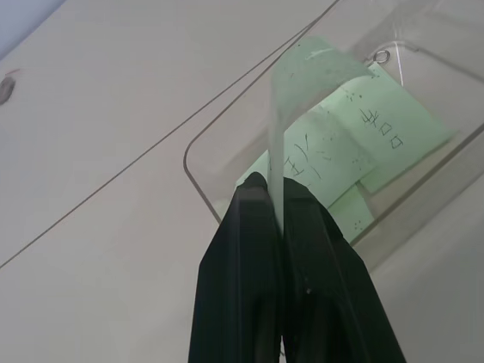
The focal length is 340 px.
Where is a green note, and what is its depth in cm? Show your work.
Position in the image: (349, 212)
Edges: (341, 196), (361, 231)
Apparent size = sqrt((361 - 341)^2 + (231 - 196)^2) = 40 px
True size ≈ 2.0 cm
Depth = focal length * true size / apparent size = 340 * 2.0 / 40 = 17.0 cm
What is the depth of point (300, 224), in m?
0.069
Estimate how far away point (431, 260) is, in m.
0.141
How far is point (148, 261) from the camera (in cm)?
21.3
